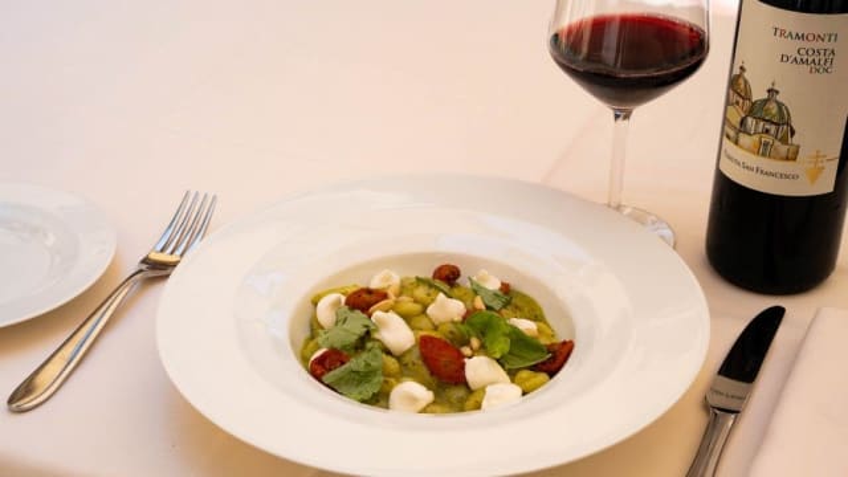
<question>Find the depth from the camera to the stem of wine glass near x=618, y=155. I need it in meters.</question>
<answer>About 1.03 meters from the camera.</answer>
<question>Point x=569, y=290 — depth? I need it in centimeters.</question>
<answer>Roughly 95 centimeters from the viewpoint.</answer>
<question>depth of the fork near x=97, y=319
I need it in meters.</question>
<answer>Approximately 0.96 meters.</answer>
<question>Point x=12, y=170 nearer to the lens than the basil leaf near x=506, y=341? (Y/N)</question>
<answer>N</answer>
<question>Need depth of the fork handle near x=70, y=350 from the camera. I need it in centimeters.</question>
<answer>Roughly 94 centimeters.</answer>
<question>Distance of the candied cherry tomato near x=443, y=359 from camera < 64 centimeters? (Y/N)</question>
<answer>N</answer>
